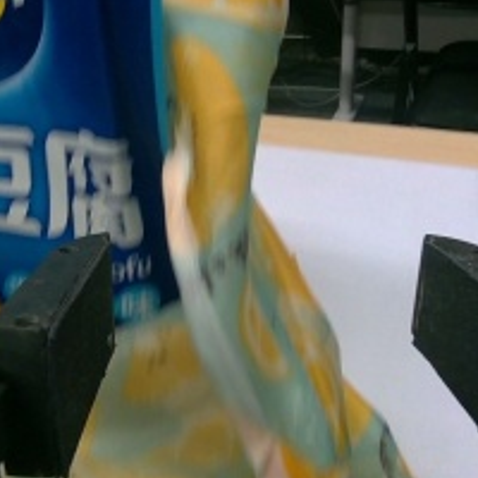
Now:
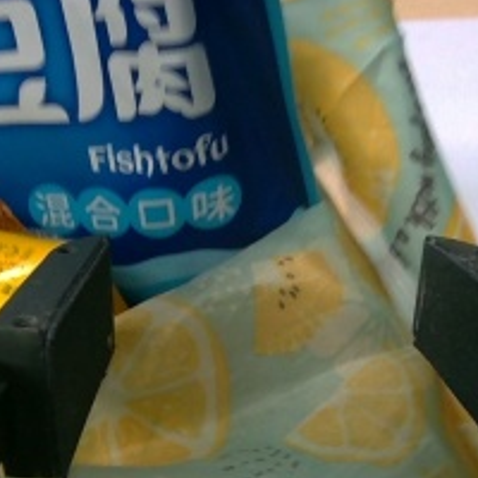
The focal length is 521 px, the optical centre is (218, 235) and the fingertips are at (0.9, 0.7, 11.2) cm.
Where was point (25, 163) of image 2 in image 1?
[5, 257]
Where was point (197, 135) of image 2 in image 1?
[127, 254]
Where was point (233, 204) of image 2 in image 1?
[153, 304]
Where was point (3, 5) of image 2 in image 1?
[8, 152]
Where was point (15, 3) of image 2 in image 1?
[16, 152]
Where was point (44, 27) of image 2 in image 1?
[33, 170]
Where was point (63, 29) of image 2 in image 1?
[45, 174]
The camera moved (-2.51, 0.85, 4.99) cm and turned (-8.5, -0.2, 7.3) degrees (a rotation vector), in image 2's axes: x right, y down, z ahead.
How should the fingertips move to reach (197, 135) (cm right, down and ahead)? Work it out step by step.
Match in image 1: (127, 254)
Lens distortion: small
Corrected for the turn = (127, 254) rotated by (8.5, 0.2, -7.3) degrees = (127, 188)
Parallax in x = 127 - 197 = -70 px
Pixels from centre = 127 - 218 = -91 px
Depth = (focal length × move right - pixels from centre × move ahead) / parallax = (521 × (-2.51) - (-91) × 4.99) / (-70) = (-1307.71 - (-454.09)) / (-70) = -853.62 / (-70) = 12.2 cm
Right of the camera = (x - centre x) × depth / focal length = (197 - 218) × 12.2 / 521 = -0.5 cm
Down from the camera = (y - centre y) × depth / focal length = (135 - 235) × 12.2 / 521 = -2.3 cm
From the fingertips = (right, down, depth) - fingertips = (-0.5, -2.3, 12.2) - (0.9, 0.7, 11.2) = (-1.4, -3.0, 1.0) cm
Between the fingers? no
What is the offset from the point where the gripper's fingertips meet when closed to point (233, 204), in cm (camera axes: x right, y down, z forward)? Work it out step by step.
Match in image 1: (153, 304)
Lens distortion: small
Corrected for the turn = (153, 304) rotated by (8.5, 0.2, -7.3) degrees = (160, 234)
Parallax in x = 160 - 233 = -73 px
Pixels from centre = 160 - 218 = -58 px
Depth = (focal length × move right - pixels from centre × move ahead) / parallax = (521 × (-2.51) - (-58) × 4.99) / (-73) = (-1307.71 - (-289.42)) / (-73) = -1018.29 / (-73) = 13.9 cm
Right of the camera = (x - centre x) × depth / focal length = (233 - 218) × 13.9 / 521 = 0.4 cm
Down from the camera = (y - centre y) × depth / focal length = (204 - 235) × 13.9 / 521 = -0.8 cm
From the fingertips = (right, down, depth) - fingertips = (0.4, -0.8, 13.9) - (0.9, 0.7, 11.2) = (-0.5, -1.5, 2.7) cm
Between the fingers? no
